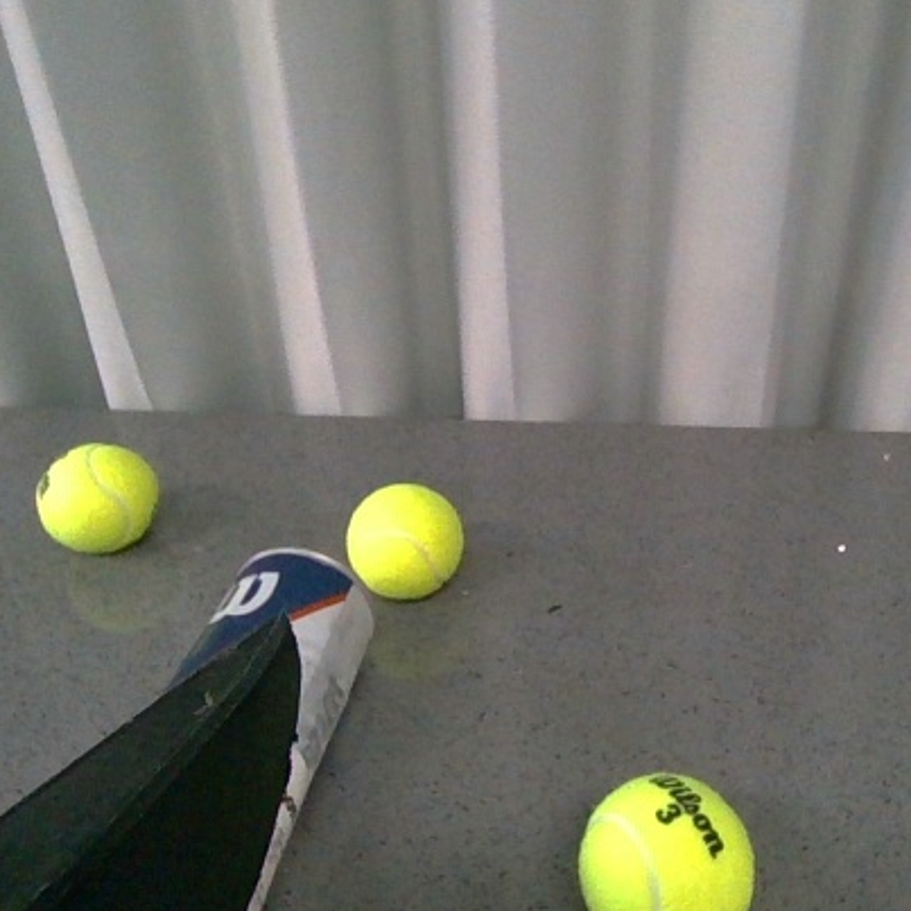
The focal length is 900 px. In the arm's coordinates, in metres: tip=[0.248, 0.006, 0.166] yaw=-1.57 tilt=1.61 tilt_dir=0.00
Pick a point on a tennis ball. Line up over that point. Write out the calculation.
Tennis ball: at (665, 866)
Going straight down, the gripper lands: below the picture
Error right in the picture ≈ 0.016 m
Error up in the picture ≈ 0.134 m
Picture right, in the arm's axes = (cos(yaw), sin(yaw)) = (cos(-1.57), sin(-1.57)) = (0.001, -1.000)
Picture up, in the arm's axes = (-sin(yaw), cos(yaw)) = (1.000, 0.001)
Move = error right × picture right + error up × picture up = 0.016 × (0.001, -1.000) + 0.134 × (1.000, 0.001) = (0.134, -0.016) m
Target = tip + move = (0.248, 0.006) + (0.134, -0.016) = (0.382, -0.010) m
Length of the move = √(0.134² + (-0.016)²) = 0.135 m
Already lined up (within 0.02 m)? 0.135 ≥ 0.02, so no
